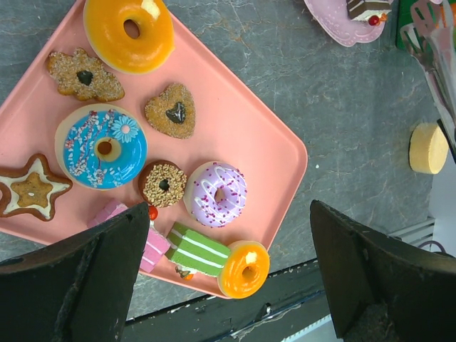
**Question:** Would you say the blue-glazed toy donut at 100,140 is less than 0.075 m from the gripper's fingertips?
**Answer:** no

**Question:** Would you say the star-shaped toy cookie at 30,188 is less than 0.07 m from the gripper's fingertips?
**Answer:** no

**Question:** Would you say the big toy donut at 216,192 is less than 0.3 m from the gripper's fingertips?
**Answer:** yes

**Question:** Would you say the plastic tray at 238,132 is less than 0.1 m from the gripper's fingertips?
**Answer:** no

